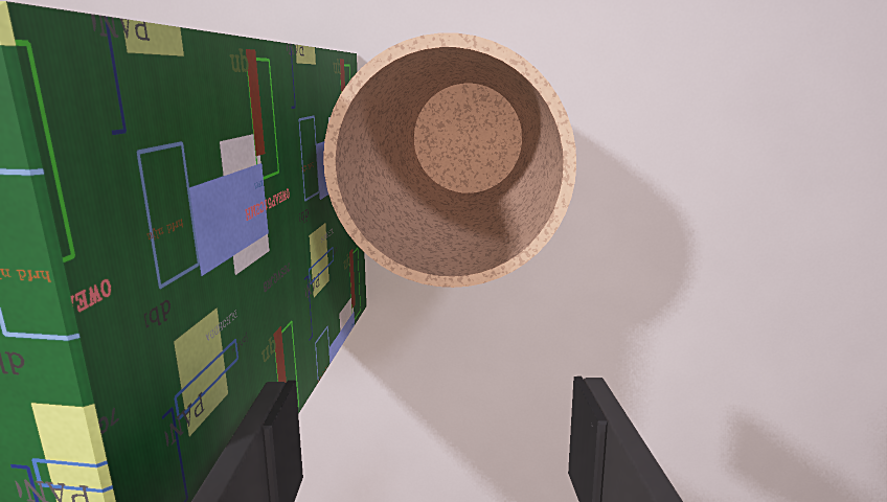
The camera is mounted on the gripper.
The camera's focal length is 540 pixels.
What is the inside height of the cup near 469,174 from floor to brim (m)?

0.057m

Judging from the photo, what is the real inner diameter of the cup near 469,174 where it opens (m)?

0.049m

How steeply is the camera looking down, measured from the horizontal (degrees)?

71 deg

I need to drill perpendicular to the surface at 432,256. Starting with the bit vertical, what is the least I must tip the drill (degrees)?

86 deg

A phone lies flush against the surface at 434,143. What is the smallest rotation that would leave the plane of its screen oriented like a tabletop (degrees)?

0 deg

